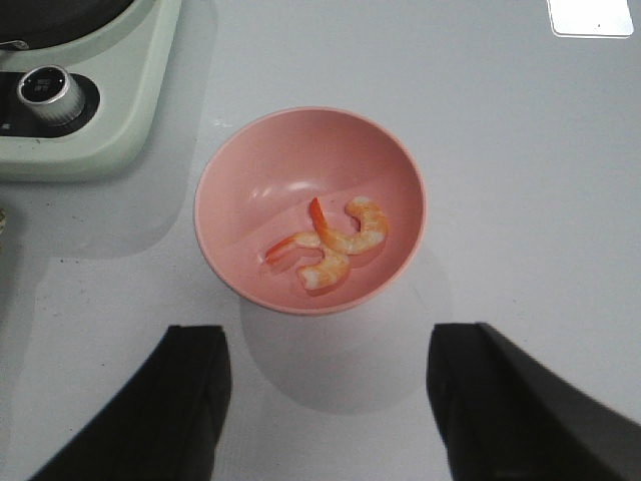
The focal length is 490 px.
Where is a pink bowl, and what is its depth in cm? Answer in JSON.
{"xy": [250, 170], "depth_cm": 32.0}
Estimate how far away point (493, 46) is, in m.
0.41
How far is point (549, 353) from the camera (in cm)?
30.3
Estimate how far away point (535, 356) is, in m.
0.30
